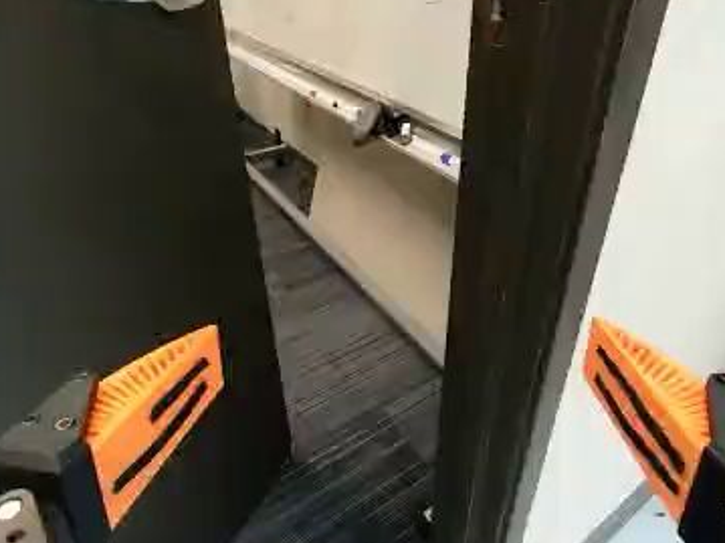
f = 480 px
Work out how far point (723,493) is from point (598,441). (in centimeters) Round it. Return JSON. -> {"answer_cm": 57}
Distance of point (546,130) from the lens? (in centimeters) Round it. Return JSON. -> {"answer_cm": 31}
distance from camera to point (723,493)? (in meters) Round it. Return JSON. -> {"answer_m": 0.11}
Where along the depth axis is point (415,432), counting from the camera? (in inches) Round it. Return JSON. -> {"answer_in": 48}
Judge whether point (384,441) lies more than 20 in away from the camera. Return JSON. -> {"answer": true}
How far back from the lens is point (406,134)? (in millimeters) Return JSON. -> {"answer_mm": 965}
